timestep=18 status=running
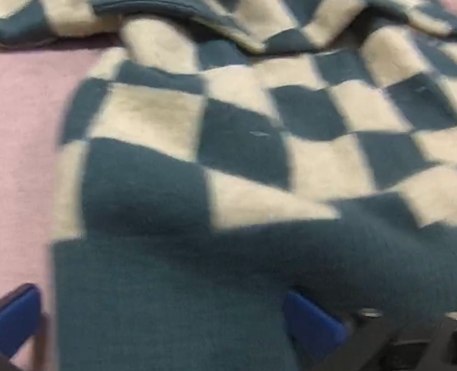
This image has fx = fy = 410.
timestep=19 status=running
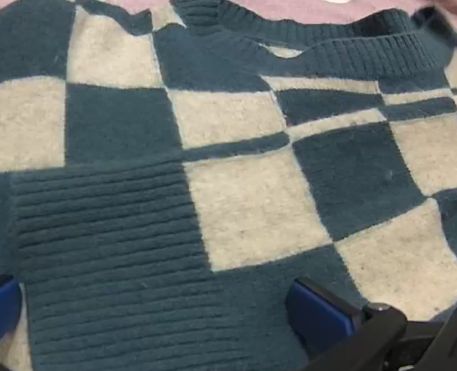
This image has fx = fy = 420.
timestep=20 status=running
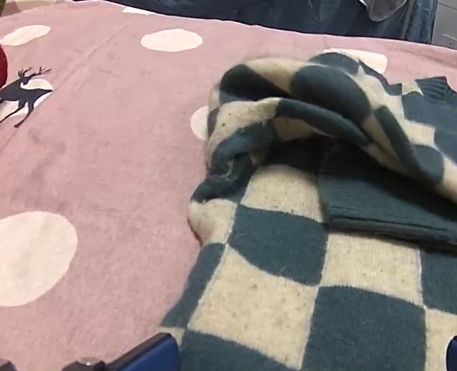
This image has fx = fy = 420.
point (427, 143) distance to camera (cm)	22.2
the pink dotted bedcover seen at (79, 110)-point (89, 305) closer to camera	point (89, 305)
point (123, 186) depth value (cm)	24.9
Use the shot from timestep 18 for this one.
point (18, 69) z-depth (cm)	25.7
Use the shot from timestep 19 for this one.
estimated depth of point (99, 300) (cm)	12.6
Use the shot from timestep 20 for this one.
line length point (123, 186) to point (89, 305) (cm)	8.6
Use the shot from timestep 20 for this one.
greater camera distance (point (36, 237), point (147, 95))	point (147, 95)
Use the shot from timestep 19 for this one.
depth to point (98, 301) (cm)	12.5
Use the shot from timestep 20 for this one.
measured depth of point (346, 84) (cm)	22.1
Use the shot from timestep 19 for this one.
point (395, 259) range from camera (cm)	15.6
